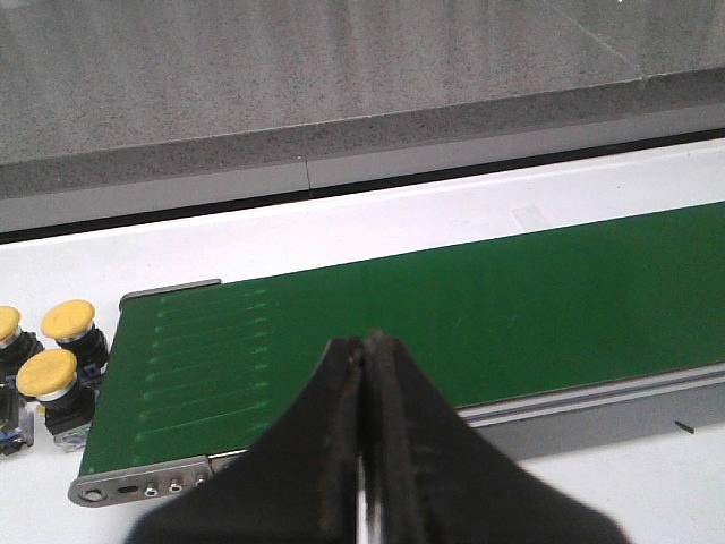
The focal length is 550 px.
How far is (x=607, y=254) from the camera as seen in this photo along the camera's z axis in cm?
43.2

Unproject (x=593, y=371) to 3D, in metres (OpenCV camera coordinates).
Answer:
(0.143, 0.078, 0.349)

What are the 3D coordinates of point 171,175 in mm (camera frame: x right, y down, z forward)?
(-207, -77, 602)

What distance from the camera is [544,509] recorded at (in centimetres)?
6.1

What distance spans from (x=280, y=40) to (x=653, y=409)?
64.4 cm

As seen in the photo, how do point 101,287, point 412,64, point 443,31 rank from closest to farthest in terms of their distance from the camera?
point 101,287
point 412,64
point 443,31

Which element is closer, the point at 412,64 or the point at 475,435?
the point at 475,435

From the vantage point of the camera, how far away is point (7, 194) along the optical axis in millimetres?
590

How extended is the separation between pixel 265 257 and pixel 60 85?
1.264 ft

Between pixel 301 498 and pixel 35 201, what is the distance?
650mm

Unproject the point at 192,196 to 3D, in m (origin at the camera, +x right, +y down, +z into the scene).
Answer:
(-0.194, -0.057, 0.631)

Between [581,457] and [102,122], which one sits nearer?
[581,457]

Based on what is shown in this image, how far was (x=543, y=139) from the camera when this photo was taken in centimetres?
64.8

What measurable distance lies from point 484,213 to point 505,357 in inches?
10.28

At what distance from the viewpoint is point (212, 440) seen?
0.33 metres

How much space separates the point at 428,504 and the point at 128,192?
619mm

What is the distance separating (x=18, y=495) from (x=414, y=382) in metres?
0.41

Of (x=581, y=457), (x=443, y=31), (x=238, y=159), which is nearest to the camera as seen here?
(x=581, y=457)

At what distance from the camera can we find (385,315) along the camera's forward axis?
401 millimetres

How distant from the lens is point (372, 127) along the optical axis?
0.59 meters

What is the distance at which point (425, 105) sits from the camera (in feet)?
1.94

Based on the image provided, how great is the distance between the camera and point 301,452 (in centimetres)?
7.3

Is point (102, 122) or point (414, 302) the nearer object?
point (414, 302)
